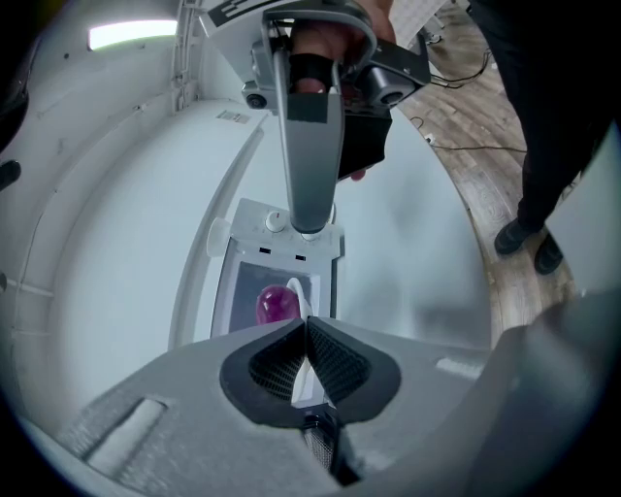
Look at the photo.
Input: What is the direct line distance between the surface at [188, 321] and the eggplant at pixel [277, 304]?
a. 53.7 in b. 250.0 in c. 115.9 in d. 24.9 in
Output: a
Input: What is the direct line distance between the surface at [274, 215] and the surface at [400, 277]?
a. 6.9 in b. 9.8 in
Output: b
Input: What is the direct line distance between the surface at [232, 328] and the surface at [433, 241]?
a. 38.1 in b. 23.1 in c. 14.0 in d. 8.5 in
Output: c
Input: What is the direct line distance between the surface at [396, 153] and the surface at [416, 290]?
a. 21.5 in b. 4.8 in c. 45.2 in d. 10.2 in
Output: d
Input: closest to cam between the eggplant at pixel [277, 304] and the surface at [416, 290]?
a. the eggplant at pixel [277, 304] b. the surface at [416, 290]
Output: a
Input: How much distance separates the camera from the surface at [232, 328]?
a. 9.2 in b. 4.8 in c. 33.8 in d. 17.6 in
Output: a
